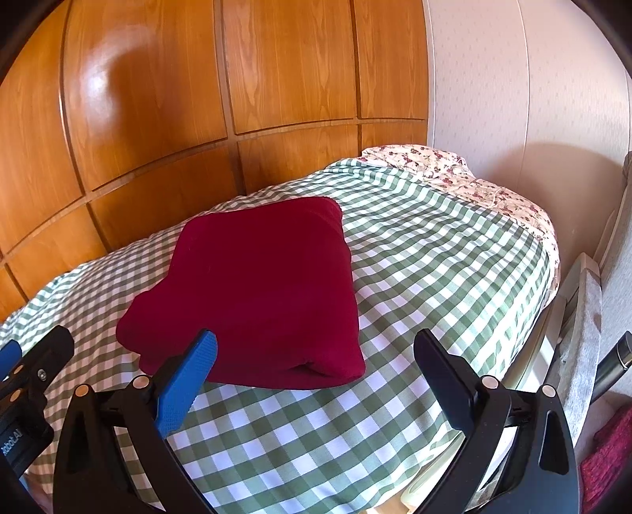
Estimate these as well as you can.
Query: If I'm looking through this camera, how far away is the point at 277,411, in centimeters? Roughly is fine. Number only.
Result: 17
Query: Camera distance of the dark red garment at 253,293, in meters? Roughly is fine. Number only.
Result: 0.19
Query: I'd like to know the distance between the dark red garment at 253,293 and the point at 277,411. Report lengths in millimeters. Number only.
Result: 99
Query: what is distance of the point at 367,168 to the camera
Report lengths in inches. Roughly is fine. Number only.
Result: 24
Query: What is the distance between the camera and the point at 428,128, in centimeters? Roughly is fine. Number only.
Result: 81
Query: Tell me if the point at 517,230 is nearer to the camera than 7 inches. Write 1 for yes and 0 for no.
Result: 0
